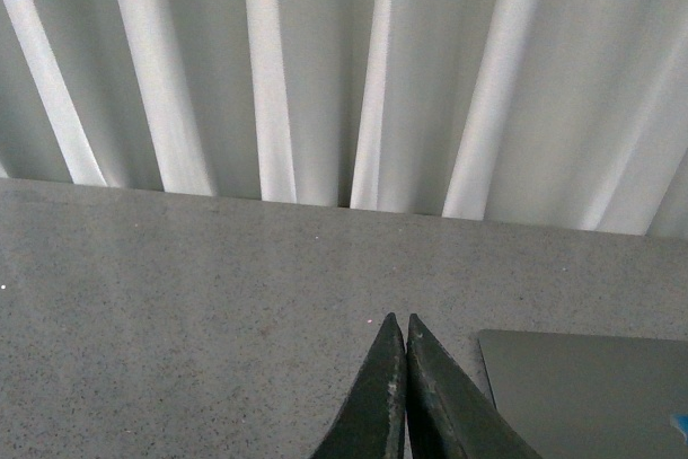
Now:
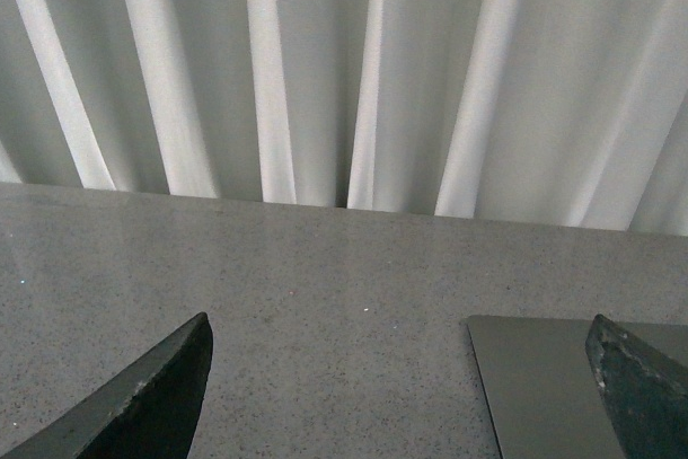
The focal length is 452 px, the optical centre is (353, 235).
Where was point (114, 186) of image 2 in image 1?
[105, 182]
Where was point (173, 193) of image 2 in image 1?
[166, 190]
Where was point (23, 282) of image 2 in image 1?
[3, 287]
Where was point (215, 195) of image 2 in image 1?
[211, 193]
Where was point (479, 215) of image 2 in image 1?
[490, 217]
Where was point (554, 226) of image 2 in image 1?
[569, 229]
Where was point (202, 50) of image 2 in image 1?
[197, 38]
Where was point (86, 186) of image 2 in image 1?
[76, 182]
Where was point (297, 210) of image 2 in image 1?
[297, 210]
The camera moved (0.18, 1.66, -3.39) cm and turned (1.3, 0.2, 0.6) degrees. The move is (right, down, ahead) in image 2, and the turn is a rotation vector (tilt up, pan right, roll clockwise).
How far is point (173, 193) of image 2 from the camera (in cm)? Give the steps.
Same point in image 1: (166, 190)
Lens distortion: small
Without the rotation = (166, 190) rotated by (-1.3, -0.2, -0.6) degrees = (164, 202)
Shift in x = 164 - 173 = -9 px, too small to triangulate
Depth by eye ~ 69.0 cm
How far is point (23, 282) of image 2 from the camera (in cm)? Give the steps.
Same point in image 1: (3, 287)
Lens distortion: small
Without the rotation = (3, 287) rotated by (-1.3, -0.2, -0.6) degrees = (0, 301)
Shift in x = 0 - 23 = -23 px
Pixels from centre = 0 - 353 = -353 px
Depth = (focal length * move right - pixels from centre * move ahead) / shift = (452 * 0.18 - (-353) * (-3.39)) / (-23) = (81.36 - 1196.67) / (-23) = -1115.31 / (-23) = 48.5 cm
